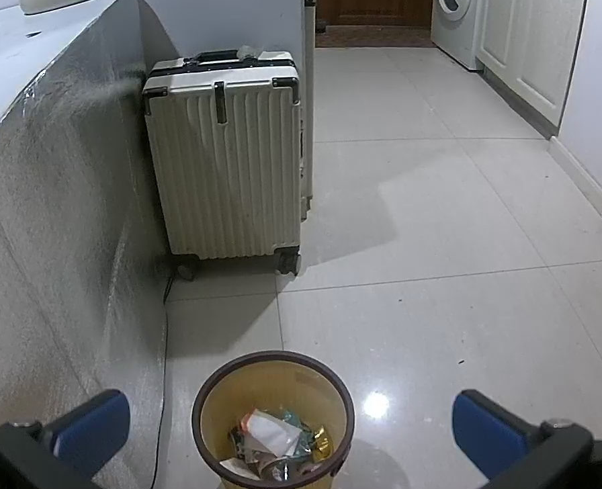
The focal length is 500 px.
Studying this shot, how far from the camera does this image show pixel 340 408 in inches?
29.88

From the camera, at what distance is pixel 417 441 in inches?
37.06

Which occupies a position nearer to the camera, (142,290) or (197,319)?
(142,290)

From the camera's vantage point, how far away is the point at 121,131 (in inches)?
34.34

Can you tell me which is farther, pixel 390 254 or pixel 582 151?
pixel 582 151

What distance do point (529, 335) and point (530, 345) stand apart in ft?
0.106

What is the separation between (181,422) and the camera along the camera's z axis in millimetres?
976

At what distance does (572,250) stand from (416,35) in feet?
7.057

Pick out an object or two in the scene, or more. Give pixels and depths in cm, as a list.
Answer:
- bin [273, 436]: 78.4 cm

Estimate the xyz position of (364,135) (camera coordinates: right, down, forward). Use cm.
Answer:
(25.3, -43.6, 195.7)

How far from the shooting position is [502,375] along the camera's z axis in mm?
1058

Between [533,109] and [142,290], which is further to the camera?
[533,109]

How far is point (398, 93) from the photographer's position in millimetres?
2317

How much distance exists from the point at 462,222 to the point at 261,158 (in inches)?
28.36

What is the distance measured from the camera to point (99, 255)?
71.7 cm

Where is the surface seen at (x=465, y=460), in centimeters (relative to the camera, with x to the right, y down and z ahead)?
(33.3, 43.0, 90.1)

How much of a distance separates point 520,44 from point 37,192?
2172mm

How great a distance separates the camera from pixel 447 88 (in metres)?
2.377
